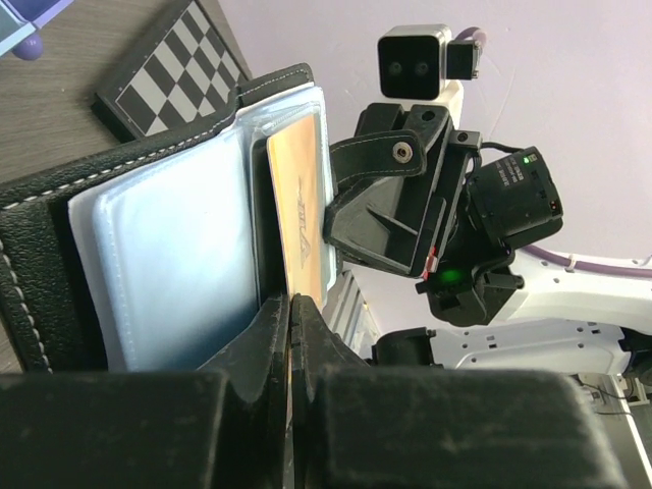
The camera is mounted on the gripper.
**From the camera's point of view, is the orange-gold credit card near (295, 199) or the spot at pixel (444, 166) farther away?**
the spot at pixel (444, 166)

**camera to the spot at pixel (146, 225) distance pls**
3.5in

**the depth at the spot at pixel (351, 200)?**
8.2in

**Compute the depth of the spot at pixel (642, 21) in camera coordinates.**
25.0in

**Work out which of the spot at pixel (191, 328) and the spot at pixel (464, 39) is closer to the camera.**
the spot at pixel (191, 328)

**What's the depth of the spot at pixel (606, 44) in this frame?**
25.6in

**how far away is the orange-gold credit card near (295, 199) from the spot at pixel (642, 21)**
28.4in

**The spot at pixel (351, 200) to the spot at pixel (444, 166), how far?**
3.5in

